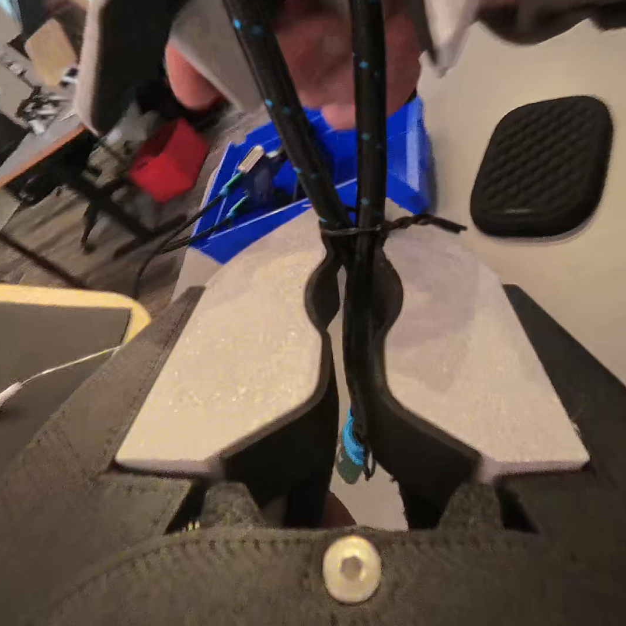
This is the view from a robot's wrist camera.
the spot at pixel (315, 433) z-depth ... 7 centimeters
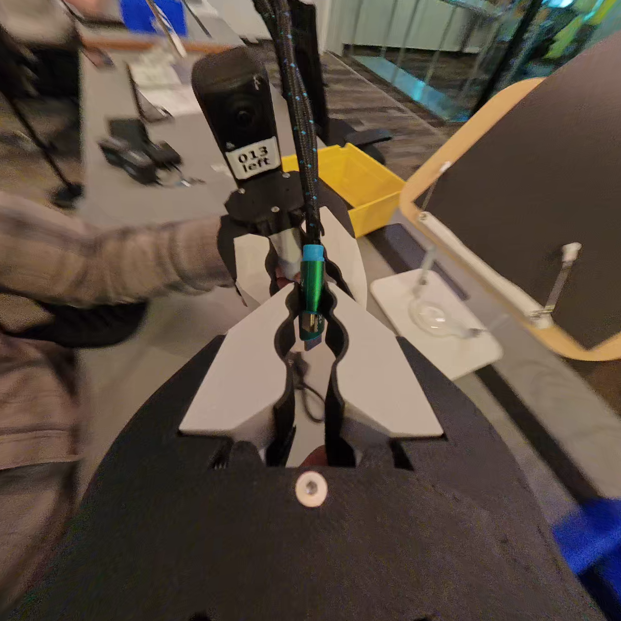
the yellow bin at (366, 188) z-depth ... 66 centimeters
